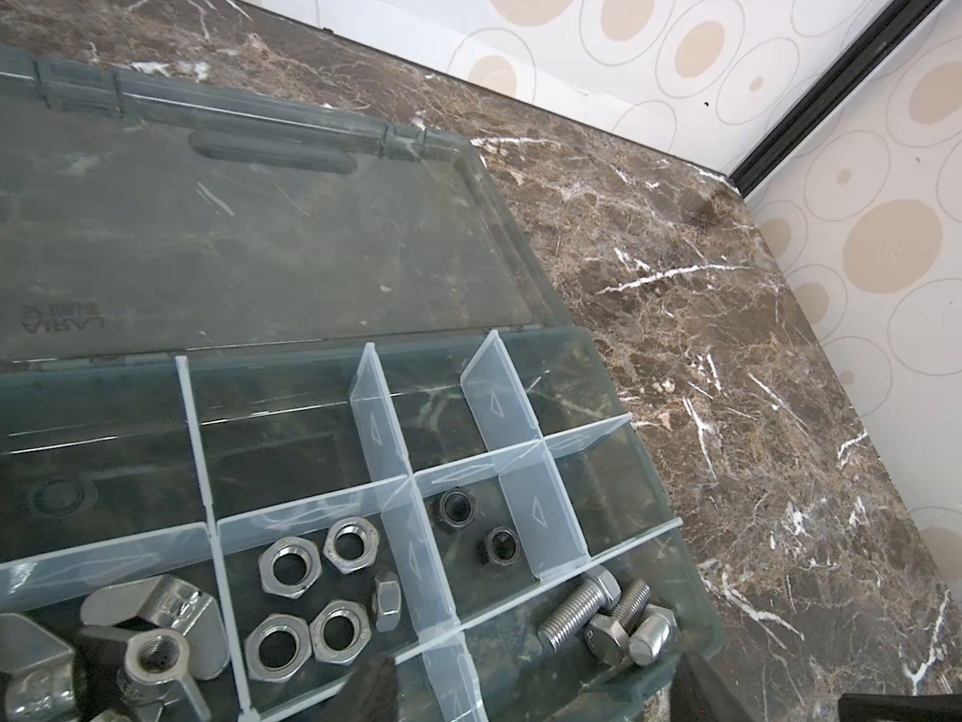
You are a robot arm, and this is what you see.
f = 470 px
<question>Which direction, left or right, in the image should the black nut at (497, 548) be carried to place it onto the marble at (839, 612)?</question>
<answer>Right.</answer>
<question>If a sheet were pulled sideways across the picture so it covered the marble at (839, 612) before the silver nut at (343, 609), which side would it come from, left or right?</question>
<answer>Right.</answer>
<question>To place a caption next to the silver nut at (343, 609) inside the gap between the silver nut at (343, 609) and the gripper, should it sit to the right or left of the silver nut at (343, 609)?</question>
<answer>Right.</answer>
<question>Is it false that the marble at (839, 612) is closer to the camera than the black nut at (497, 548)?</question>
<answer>Yes.</answer>
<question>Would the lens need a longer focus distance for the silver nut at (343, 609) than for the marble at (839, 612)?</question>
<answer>No.</answer>
